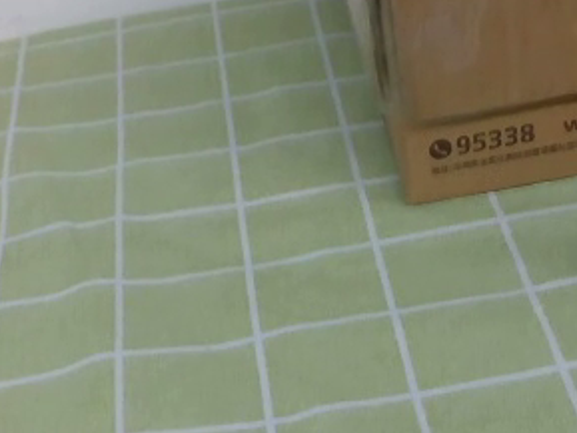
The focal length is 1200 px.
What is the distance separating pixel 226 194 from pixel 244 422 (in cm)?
13.1

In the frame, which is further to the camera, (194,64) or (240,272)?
(194,64)

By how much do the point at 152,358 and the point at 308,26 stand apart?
0.788 feet

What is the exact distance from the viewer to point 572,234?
450 millimetres

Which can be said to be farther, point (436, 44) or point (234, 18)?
point (234, 18)

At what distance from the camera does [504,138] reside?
460 millimetres

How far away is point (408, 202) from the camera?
0.475 meters

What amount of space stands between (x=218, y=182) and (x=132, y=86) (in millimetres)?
99

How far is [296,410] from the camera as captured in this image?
0.397 m

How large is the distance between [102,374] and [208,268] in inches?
2.53

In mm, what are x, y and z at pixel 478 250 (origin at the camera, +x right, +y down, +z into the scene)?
(71, 13, 451)

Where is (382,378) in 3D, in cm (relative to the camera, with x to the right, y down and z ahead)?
(3.2, 5.5, 40.4)

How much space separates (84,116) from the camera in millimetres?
567

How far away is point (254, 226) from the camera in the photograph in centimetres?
48.2

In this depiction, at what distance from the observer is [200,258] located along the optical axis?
0.470m

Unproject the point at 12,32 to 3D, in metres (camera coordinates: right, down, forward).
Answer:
(-0.145, -0.096, 0.652)

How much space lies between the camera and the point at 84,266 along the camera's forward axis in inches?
18.70

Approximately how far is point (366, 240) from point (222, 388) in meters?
0.090

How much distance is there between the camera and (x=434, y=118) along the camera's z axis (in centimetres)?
45.1

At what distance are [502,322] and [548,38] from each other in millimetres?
102

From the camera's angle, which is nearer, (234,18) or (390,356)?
(390,356)
